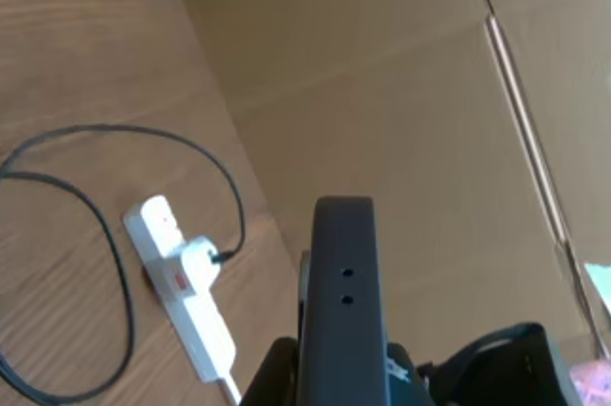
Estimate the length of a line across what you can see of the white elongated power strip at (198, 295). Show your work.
True size ≈ 20.6 cm
Edges: (150, 199), (233, 363)
Size in pixels = √((233 − 150)² + (363 − 199)²) = 184 px
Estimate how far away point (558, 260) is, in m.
0.992
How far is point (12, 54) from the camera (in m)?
0.550
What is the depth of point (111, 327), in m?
0.554
